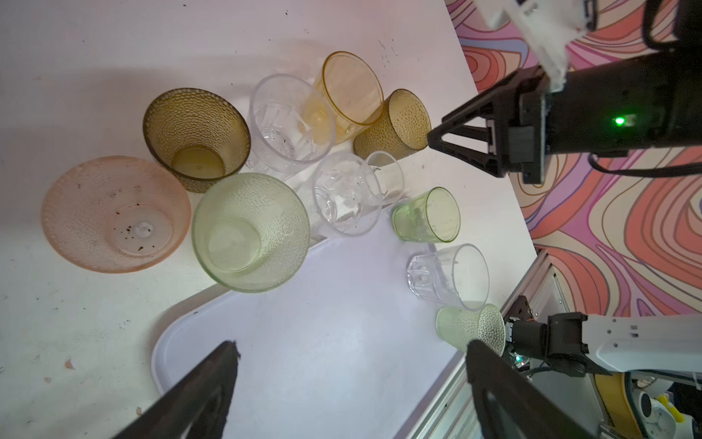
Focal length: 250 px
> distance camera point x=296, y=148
30.9 cm
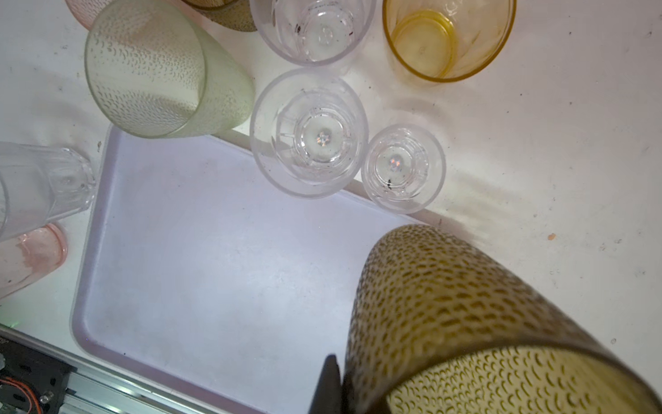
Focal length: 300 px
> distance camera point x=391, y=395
11.3 cm
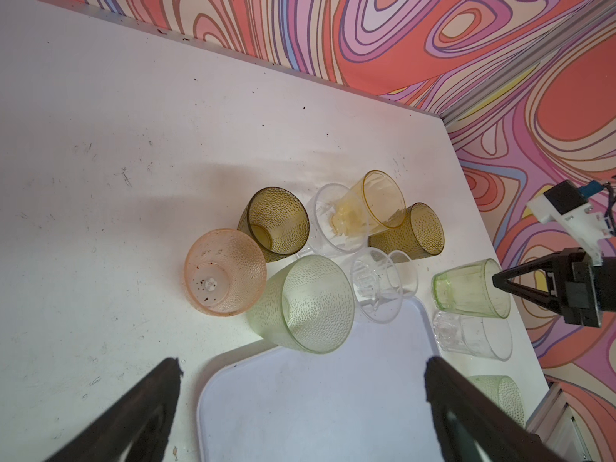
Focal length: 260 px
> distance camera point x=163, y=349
25.2 cm
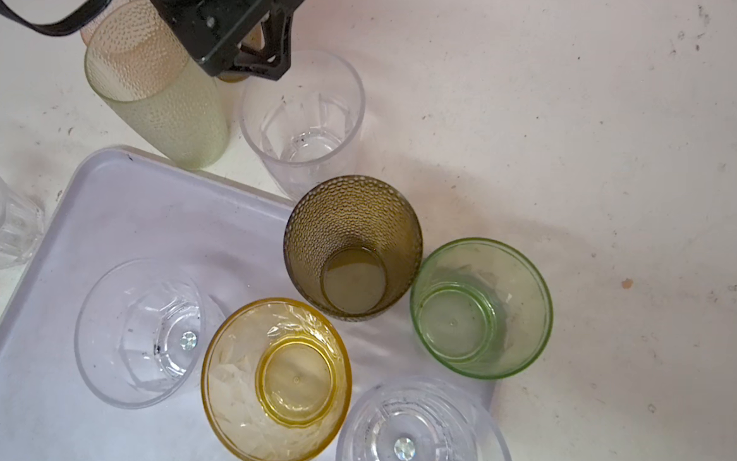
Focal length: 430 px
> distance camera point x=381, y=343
32.0 cm
